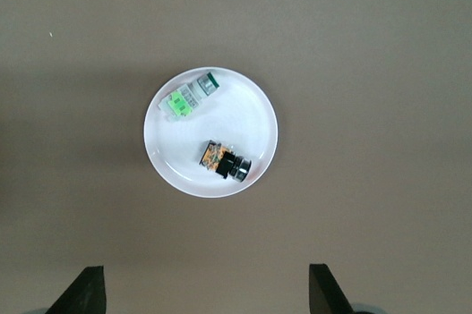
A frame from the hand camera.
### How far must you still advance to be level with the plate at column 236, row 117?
approximately 33.3 centimetres

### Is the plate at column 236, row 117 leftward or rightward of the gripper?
right

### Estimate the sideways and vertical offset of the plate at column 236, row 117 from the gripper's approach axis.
right: 2.4 centimetres, up: 6.1 centimetres

